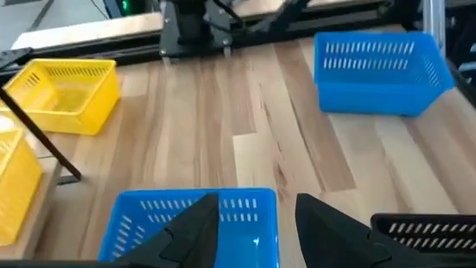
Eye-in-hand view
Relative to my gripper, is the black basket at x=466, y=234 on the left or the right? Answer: Right
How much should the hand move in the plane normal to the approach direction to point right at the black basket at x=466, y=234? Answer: Right by 18.9 centimeters; down by 8.9 centimeters
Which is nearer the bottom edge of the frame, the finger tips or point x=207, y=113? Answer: The finger tips
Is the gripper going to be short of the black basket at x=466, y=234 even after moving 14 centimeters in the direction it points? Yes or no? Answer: No
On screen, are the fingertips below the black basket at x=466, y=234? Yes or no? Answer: No
